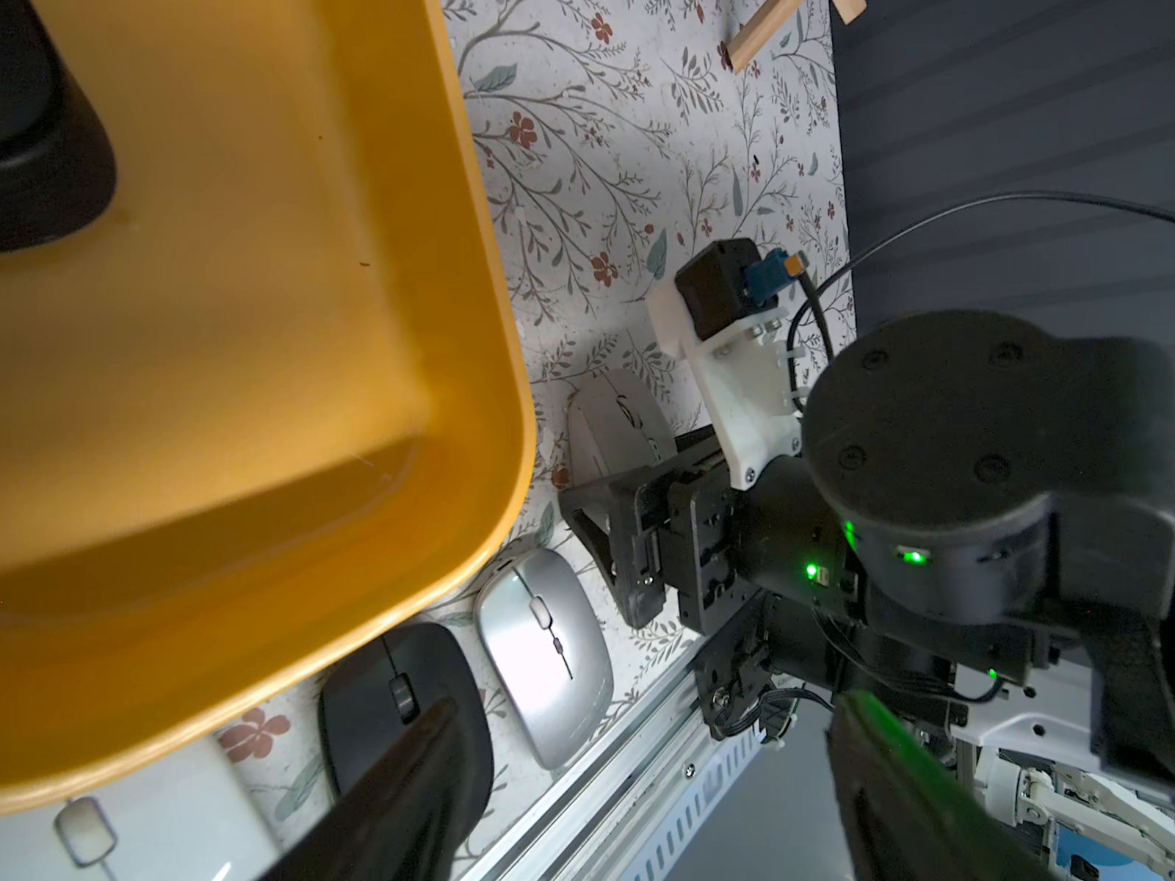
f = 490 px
Q1. would the pale grey mouse at column 537, row 619 be more than 100 millimeters across
A1. no

Q2. Report the depth value at the black mouse at column 409, row 668. Answer in mm. Reply in plain English.
A2. 191 millimeters or so.

